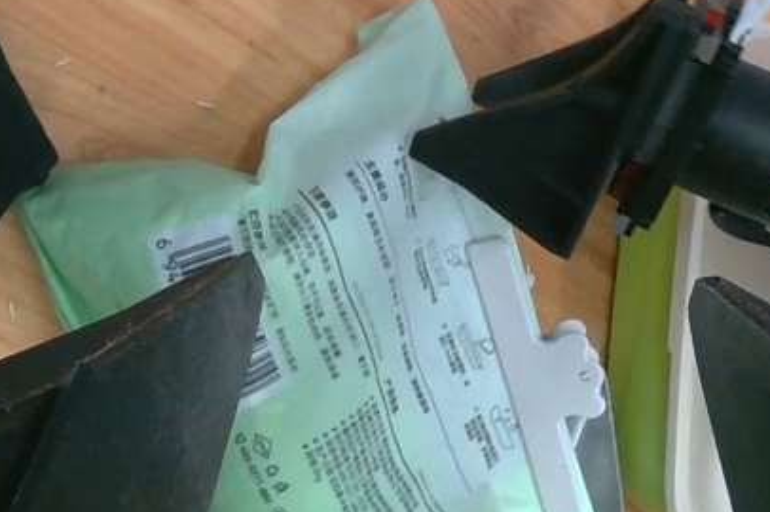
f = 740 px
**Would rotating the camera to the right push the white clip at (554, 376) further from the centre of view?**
no

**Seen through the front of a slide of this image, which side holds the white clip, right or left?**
right

